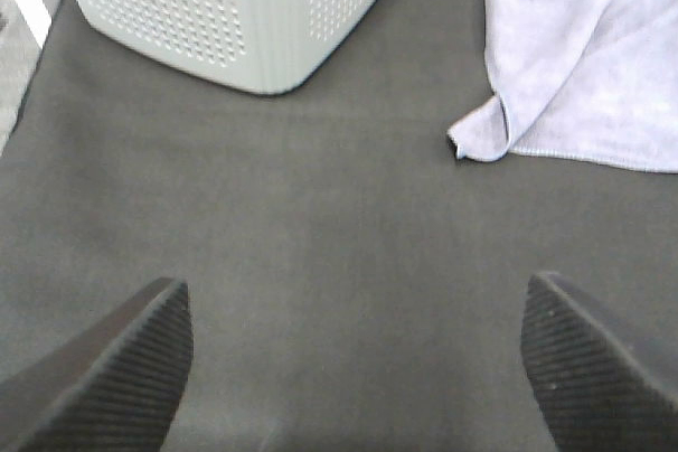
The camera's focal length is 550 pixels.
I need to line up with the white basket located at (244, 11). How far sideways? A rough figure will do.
76 mm left

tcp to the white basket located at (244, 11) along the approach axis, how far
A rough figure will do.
Approx. 316 mm

